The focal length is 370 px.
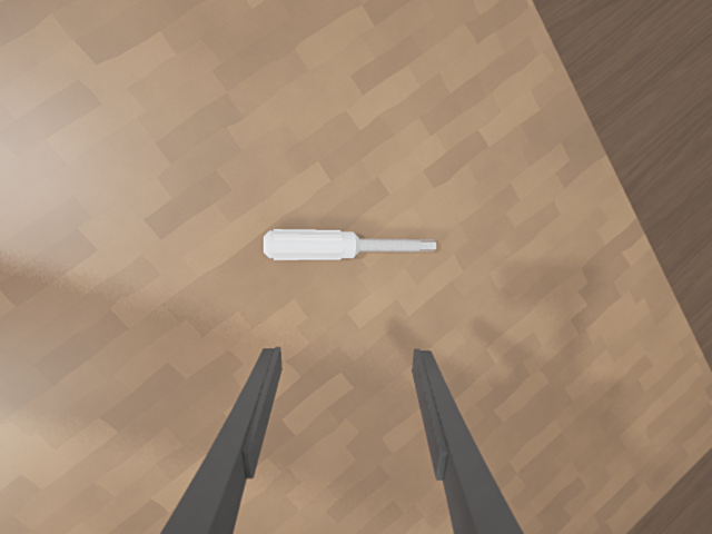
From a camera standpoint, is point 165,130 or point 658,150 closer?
point 165,130

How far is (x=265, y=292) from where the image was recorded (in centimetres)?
20.3

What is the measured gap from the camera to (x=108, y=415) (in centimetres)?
19.1

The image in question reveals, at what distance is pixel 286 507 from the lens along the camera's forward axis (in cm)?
22.0

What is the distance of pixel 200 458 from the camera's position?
0.204 m

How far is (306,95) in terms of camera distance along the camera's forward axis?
0.196 m

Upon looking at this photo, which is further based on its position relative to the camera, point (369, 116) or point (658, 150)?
point (658, 150)

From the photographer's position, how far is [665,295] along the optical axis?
273 millimetres

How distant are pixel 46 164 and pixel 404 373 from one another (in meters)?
0.213

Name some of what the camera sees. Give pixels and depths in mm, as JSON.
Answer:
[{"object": "screwdriver", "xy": [334, 245], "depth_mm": 194}]

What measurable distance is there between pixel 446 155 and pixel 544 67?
84mm

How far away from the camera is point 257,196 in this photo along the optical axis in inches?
7.72

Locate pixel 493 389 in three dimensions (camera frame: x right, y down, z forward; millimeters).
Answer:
(90, 81, 246)

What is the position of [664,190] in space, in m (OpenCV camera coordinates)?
(0.904, -0.223, 1.095)

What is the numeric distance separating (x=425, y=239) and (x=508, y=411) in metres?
0.134

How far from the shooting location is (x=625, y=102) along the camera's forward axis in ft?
3.367

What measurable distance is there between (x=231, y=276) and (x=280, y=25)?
131 mm

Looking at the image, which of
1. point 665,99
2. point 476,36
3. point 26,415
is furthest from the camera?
point 665,99
